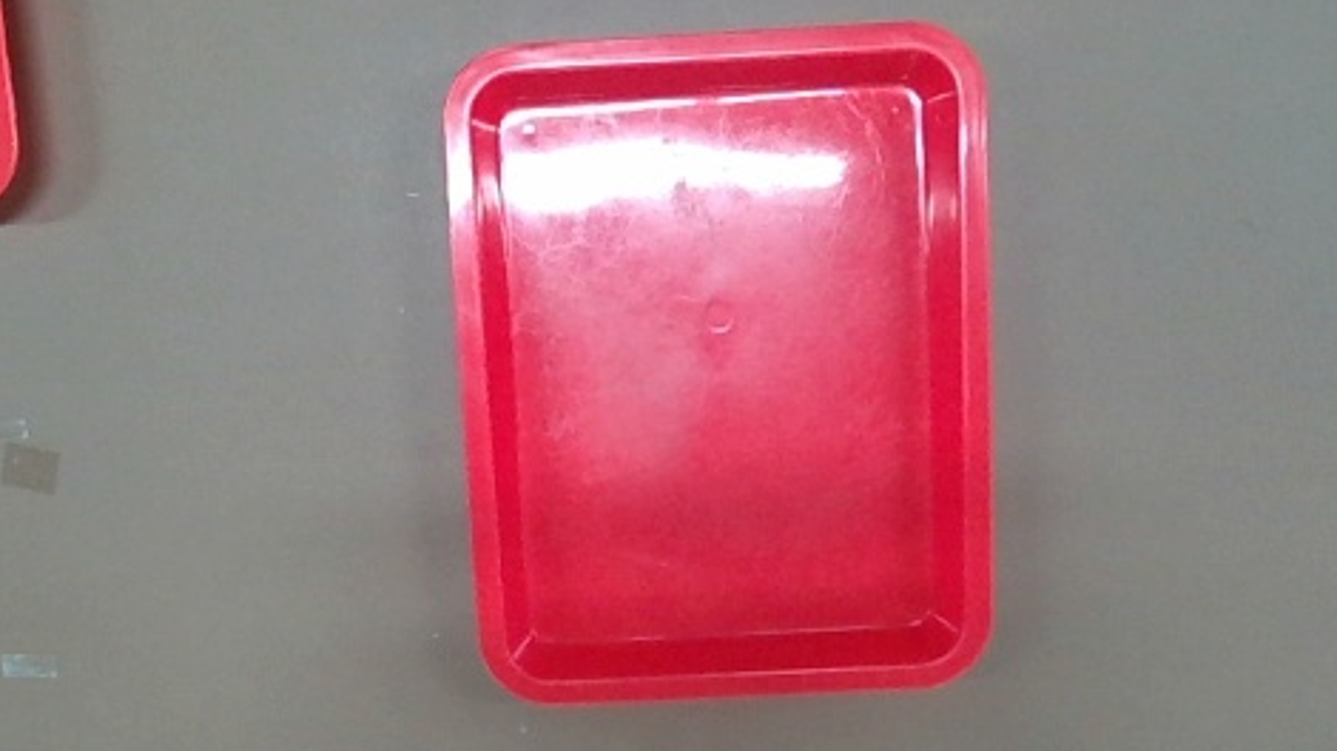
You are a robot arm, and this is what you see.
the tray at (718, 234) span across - 260 millimetres
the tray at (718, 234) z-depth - 566 millimetres
